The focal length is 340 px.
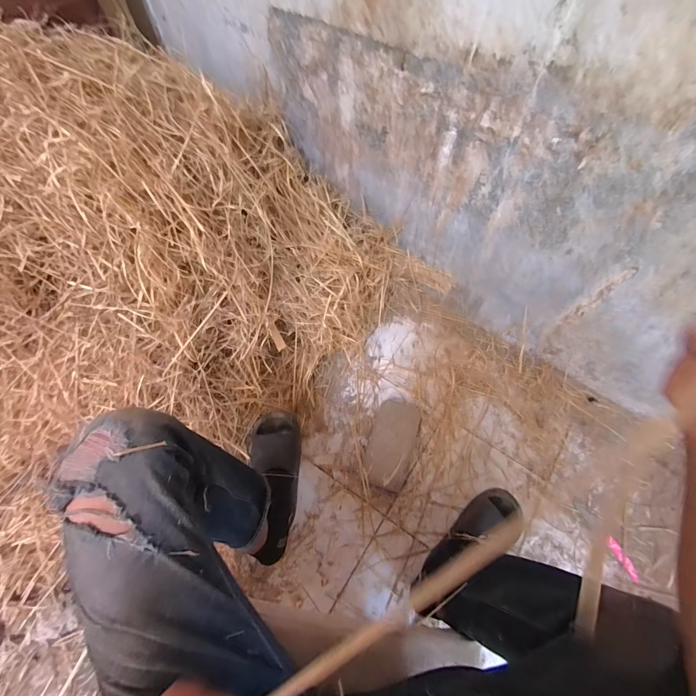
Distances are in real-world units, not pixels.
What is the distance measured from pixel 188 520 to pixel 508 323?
0.893 m

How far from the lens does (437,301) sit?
1.047 meters

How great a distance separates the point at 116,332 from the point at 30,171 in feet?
0.952

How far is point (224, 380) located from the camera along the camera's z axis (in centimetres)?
79.4

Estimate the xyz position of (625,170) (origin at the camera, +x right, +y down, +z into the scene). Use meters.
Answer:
(0.444, -0.283, 0.536)

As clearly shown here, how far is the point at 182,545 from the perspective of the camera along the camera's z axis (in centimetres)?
37.5

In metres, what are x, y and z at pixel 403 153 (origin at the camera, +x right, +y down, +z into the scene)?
(0.122, -0.420, 0.742)

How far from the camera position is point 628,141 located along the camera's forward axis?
509 millimetres

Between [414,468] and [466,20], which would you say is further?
[414,468]

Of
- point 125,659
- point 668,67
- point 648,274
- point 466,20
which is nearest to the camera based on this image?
point 125,659

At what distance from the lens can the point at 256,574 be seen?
74.2 cm

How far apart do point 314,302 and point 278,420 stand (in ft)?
1.001

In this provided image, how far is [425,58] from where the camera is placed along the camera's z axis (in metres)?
0.588

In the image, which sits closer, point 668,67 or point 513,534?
point 668,67

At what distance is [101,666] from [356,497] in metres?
0.544

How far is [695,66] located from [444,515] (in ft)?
2.833

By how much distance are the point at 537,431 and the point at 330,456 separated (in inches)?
21.60

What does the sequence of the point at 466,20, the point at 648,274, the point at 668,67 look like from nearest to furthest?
1. the point at 668,67
2. the point at 466,20
3. the point at 648,274

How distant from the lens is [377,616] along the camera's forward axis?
0.704m

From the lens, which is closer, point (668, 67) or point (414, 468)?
point (668, 67)

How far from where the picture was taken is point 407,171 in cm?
76.6

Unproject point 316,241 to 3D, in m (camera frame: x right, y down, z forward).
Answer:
(-0.075, -0.256, 0.830)

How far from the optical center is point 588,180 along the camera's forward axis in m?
0.577
